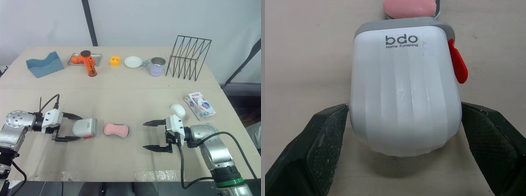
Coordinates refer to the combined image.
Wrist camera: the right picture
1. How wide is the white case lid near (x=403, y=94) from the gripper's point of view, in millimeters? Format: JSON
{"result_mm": 57}
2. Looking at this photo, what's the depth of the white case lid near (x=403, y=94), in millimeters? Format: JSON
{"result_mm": 80}
